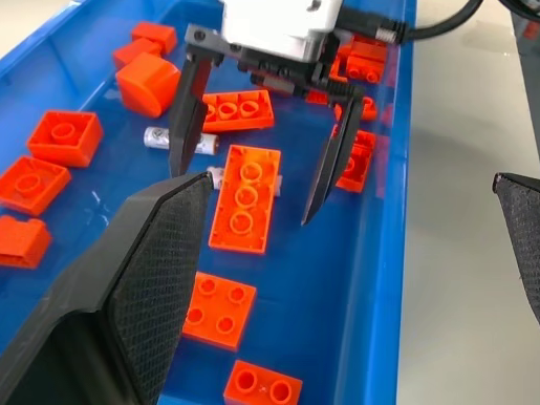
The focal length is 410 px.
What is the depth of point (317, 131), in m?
0.282
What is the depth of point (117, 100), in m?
0.280
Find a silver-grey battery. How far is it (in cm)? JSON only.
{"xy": [156, 137], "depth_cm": 24.9}
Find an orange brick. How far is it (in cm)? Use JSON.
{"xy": [222, 302], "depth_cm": 19.0}
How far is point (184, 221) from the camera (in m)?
0.082
